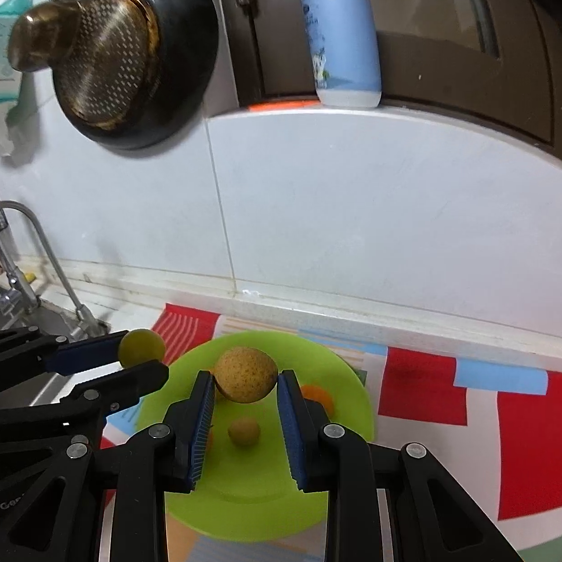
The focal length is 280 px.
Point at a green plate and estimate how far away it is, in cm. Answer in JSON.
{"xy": [245, 497], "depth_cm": 18.6}
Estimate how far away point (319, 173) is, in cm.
21.0
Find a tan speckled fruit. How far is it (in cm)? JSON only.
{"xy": [245, 372], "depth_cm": 11.2}
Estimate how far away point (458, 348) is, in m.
0.233
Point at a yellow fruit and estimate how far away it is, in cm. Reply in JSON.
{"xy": [141, 346], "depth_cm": 15.1}
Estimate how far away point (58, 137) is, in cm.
28.1
